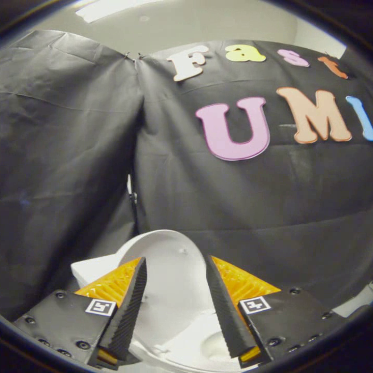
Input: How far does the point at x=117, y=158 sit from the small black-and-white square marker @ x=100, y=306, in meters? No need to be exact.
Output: The small black-and-white square marker @ x=100, y=306 and the point at x=117, y=158 are 0.70 meters apart.
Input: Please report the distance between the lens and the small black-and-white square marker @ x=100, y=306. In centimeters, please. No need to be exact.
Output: The small black-and-white square marker @ x=100, y=306 sits 6 centimeters from the camera.
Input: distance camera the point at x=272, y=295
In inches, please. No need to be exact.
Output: In camera coordinates, the point at x=272, y=295 has a depth of 3 inches.
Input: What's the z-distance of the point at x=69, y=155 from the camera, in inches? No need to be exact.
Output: From the lens, the point at x=69, y=155 is about 19 inches away.
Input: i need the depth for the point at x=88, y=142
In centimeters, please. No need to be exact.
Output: The range from the camera to the point at x=88, y=142 is 56 centimeters.
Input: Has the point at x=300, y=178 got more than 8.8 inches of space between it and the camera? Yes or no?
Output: Yes
